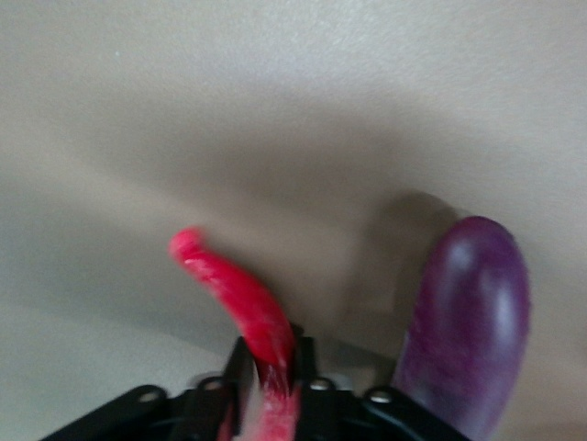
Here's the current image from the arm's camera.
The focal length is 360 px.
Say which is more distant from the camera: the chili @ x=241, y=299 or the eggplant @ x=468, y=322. the chili
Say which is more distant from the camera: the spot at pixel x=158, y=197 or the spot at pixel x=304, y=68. the spot at pixel x=158, y=197
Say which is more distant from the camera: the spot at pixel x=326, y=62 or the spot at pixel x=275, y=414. the spot at pixel x=275, y=414
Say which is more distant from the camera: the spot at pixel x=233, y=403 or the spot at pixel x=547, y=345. the spot at pixel x=547, y=345
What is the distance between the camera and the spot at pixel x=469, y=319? 115mm
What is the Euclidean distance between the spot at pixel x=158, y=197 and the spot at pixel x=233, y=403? 81mm
